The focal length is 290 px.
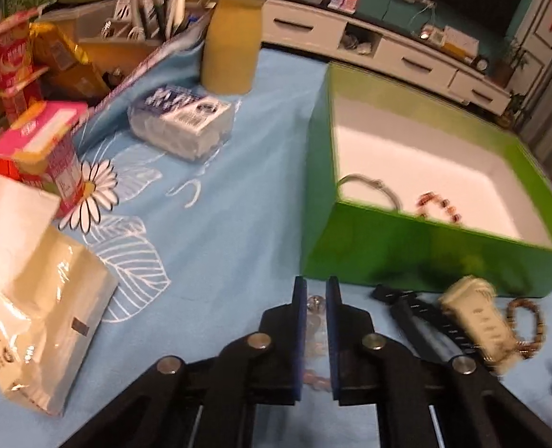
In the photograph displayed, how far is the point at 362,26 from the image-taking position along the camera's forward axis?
4.564 ft

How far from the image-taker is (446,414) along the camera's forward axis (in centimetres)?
5.5

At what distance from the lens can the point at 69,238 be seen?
0.12m

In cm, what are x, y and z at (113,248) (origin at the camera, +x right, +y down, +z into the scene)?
(-10.7, 1.7, 17.0)

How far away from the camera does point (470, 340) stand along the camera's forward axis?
0.15 metres

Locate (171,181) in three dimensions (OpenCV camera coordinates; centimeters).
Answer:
(-8.2, -3.2, 21.6)

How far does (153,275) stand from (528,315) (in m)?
0.32

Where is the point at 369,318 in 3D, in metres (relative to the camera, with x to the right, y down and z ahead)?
(0.031, 0.033, 0.092)

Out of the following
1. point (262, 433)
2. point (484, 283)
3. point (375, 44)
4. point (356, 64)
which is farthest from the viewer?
point (356, 64)

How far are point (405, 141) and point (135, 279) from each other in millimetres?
316

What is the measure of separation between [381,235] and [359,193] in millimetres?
106

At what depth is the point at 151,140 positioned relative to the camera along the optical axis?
0.774ft

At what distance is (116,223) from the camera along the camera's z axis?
0.18 meters

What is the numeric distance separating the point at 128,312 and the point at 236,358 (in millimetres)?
106

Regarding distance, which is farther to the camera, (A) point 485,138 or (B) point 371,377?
(A) point 485,138

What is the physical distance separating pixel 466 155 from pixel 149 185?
366 millimetres

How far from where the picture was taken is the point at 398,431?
0.05m

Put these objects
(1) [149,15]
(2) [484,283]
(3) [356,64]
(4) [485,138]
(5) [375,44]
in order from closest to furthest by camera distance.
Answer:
1. (2) [484,283]
2. (1) [149,15]
3. (4) [485,138]
4. (5) [375,44]
5. (3) [356,64]

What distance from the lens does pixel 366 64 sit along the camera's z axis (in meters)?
1.59

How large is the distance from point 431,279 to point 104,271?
0.665ft

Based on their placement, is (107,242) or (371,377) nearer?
(371,377)

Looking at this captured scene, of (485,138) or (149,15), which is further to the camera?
(485,138)

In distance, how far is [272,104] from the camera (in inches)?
12.59
